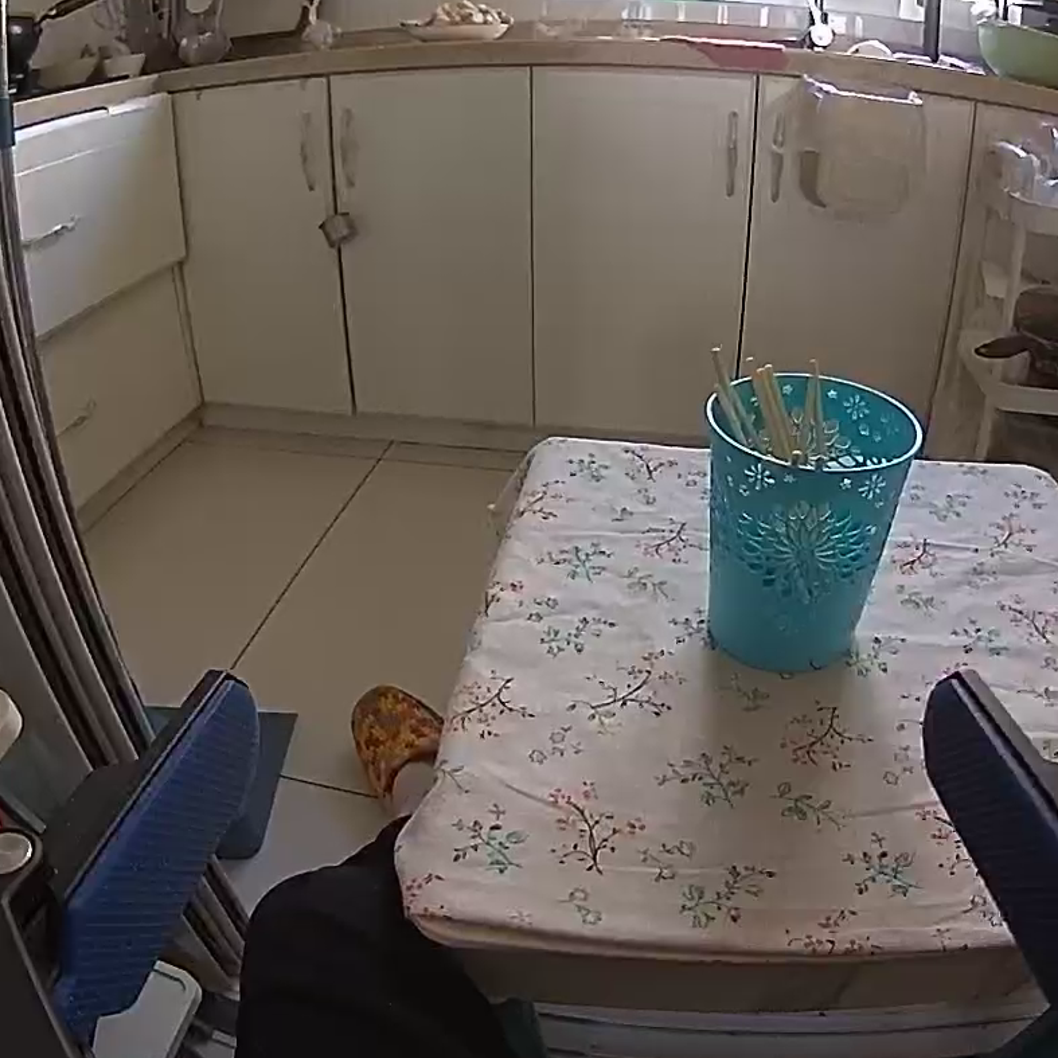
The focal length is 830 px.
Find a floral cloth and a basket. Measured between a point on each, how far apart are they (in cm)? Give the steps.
Floral cloth: at (632, 795), depth ≈ 41.5 cm
Basket: at (796, 534), depth ≈ 44.7 cm
Offset in the image plane ≈ 16.6 cm
Depth offset = 44.7 - 41.5 = 3.2 cm
Distance = √(offset in the image plane² + depth offset²) = √(16.6² + 3.2²) = 16.9 cm
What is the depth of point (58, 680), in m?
0.466
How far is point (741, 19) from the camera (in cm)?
166.1
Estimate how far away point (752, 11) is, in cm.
165.2
